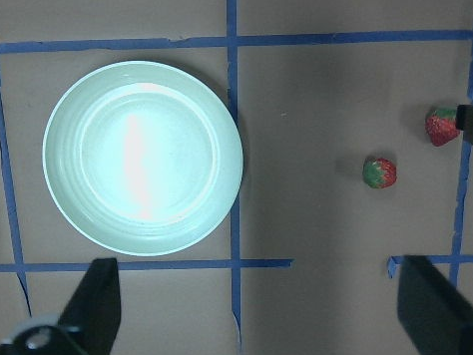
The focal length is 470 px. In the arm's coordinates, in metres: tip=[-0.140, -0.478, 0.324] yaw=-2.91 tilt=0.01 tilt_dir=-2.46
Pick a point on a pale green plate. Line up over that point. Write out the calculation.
Pale green plate: at (144, 154)
Where the gripper would land: (241, 130)
Error right in the image ≈ -0.097 m
Error up in the image ≈ -0.021 m
Image right, in the arm's axes = (cos(yaw), sin(yaw)) = (cos(-2.91), sin(-2.91)) = (-0.973, -0.230)
Image up, in the arm's axes = (-sin(yaw), cos(yaw)) = (0.230, -0.973)
Move = error right × image right + error up × image up = -0.097 × (-0.973, -0.230) + (-0.021) × (0.230, -0.973) = (0.090, 0.043) m
New position = tip + move = (-0.140, -0.478) + (0.090, 0.043) = (-0.050, -0.435) m
Length of the move = √(0.090² + 0.043²) = 0.100 m
Already lined up (within 0.02 m)? 0.100 ≥ 0.02, so no
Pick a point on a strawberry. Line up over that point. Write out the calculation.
Strawberry: at (379, 171)
Where the gripper would land: (241, 130)
Error right in the image ≈ 0.134 m
Error up in the image ≈ -0.038 m
Image right, in the arm's axes = (cos(yaw), sin(yaw)) = (cos(-2.91), sin(-2.91)) = (-0.973, -0.230)
Image up, in the arm's axes = (-sin(yaw), cos(yaw)) = (0.230, -0.973)
Move = error right × image right + error up × image up = 0.134 × (-0.973, -0.230) + (-0.038) × (0.230, -0.973) = (-0.139, 0.006) m
New position = tip + move = (-0.140, -0.478) + (-0.139, 0.006) = (-0.279, -0.472) m
Length of the move = √((-0.139)² + 0.006²) = 0.139 m
Already lined up (within 0.02 m)? 0.139 ≥ 0.02, so no
